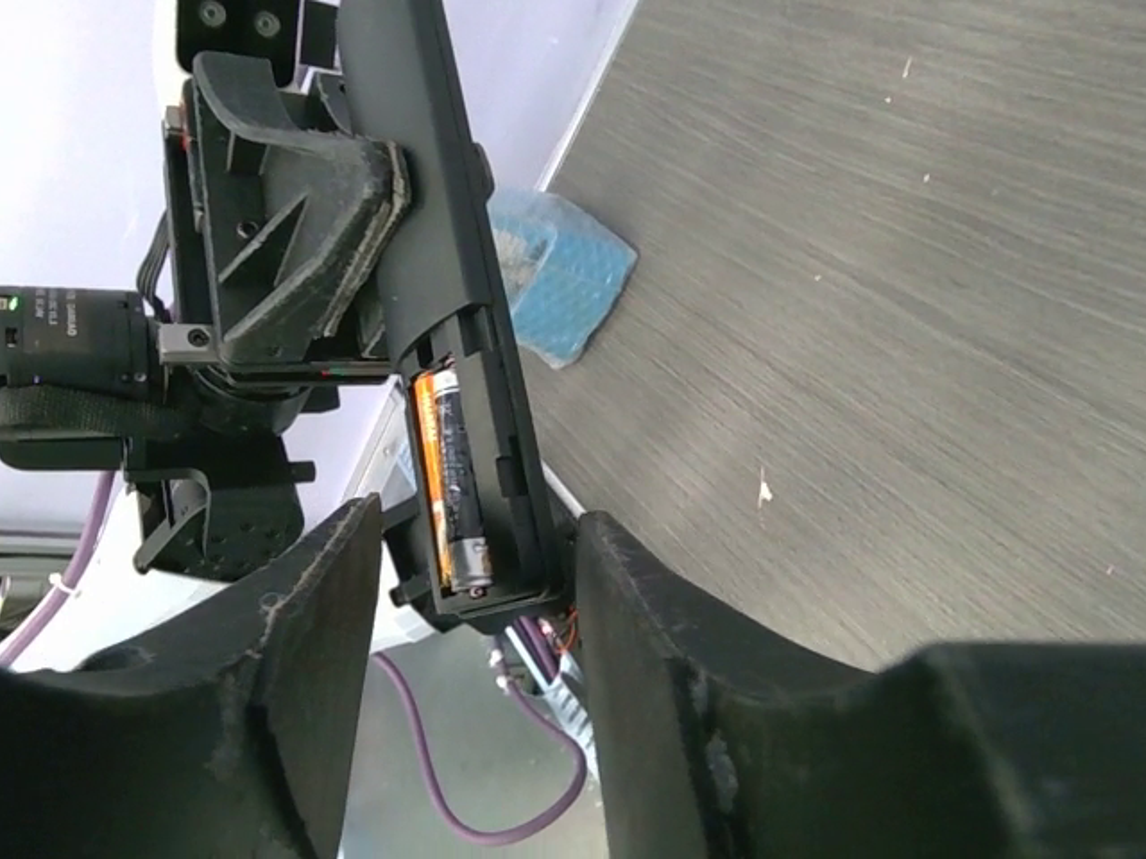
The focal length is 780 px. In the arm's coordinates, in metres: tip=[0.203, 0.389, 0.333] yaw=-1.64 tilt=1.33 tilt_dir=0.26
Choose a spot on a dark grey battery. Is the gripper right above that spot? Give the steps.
Dark grey battery: pixel (462, 501)
Where the gripper would land: (475, 519)
Error right in the image ≈ 0.002 m
Error up in the image ≈ 0.003 m
Image right, in the arm's axes = (cos(yaw), sin(yaw)) = (cos(-1.64), sin(-1.64)) = (-0.069, -0.998)
Image up, in the arm's axes = (-sin(yaw), cos(yaw)) = (0.998, -0.069)
Move = error right · image right + error up · image up = 0.002 · (-0.069, -0.998) + 0.003 · (0.998, -0.069) = (0.003, -0.002) m
Target = tip + move = (0.203, 0.389) + (0.003, -0.002) = (0.206, 0.387) m
Distance to move = √(0.003² + (-0.002)²) = 0.004 m
Lined up (within 0.02 m)? 0.004 < 0.02, so yes
